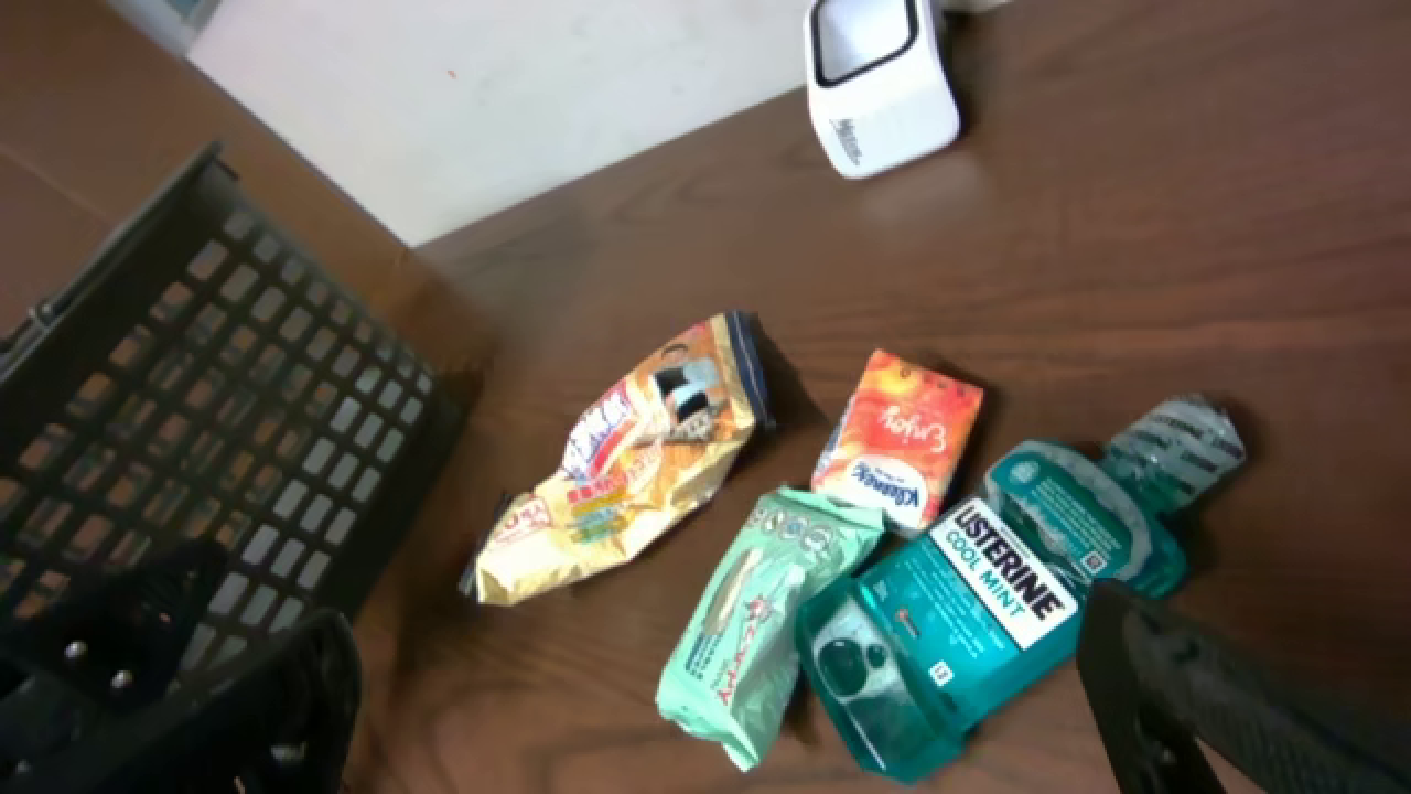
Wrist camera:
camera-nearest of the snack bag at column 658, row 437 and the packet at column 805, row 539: The packet.
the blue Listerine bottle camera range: 25.0cm.
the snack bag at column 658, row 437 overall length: 19.2cm.
